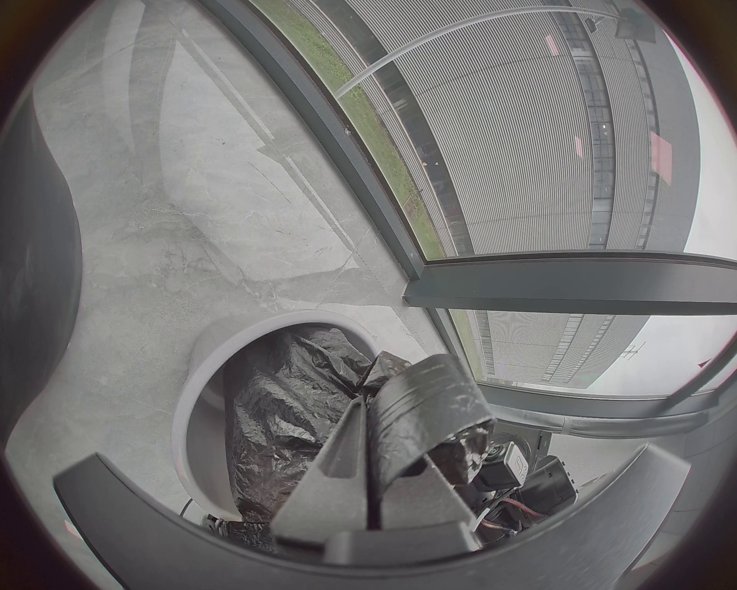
Input: Work out which of pixel [341, 210] and pixel [301, 237] is closer to the camera.
Output: pixel [301, 237]
Input: what depth is pixel [281, 191] at
Measure in cm. Don't use digits.
Output: thirty-two centimetres
Input: Depth to pixel [484, 288], please. Measure in cm. Don't use digits.
Output: forty-eight centimetres
Input: From where the camera is, is pixel [402, 176] the more distant one compared to pixel [395, 121]? True or false?
Output: true
Input: From this vantage point, how far off is pixel [283, 183]? Measure in cm. Don't use digits.
Output: thirty-two centimetres
Input: Pixel [301, 237] from pixel [402, 176], distance? Measure in cm. Don't use digits.
Output: thirty-one centimetres
